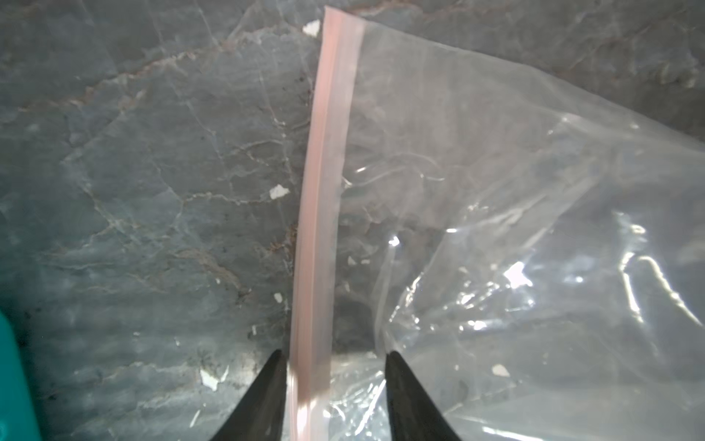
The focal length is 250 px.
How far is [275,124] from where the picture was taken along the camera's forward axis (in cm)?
8.8

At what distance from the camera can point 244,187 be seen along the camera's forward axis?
0.297ft

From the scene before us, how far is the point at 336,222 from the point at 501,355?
0.301 ft

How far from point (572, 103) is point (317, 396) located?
14.8 centimetres

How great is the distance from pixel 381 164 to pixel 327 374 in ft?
0.269

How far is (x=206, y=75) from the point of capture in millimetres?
84

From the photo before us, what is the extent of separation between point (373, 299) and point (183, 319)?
0.074 meters

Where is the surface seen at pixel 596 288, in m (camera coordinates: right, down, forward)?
(0.110, 0.027, 0.105)

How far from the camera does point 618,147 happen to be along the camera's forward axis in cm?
9.9

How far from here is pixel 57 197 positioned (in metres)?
0.085

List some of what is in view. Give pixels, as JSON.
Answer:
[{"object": "basket", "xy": [15, 382]}]

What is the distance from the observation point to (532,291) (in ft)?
0.340

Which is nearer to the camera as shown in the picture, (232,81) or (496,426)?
(232,81)

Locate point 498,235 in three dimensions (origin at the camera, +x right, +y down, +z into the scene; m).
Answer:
(0.064, 0.005, 0.099)

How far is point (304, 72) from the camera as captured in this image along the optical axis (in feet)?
0.283

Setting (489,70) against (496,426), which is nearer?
(489,70)

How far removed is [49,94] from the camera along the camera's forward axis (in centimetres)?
8.1
